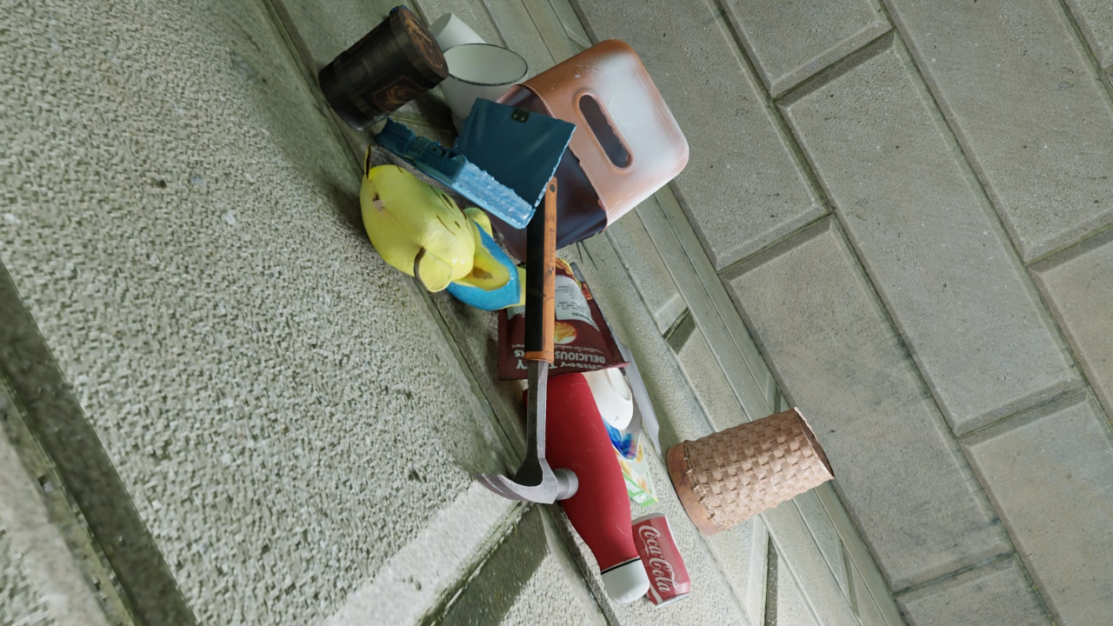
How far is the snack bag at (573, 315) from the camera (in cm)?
89.6
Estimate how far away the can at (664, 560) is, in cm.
92.2
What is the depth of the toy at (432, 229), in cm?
77.4
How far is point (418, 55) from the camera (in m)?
1.044
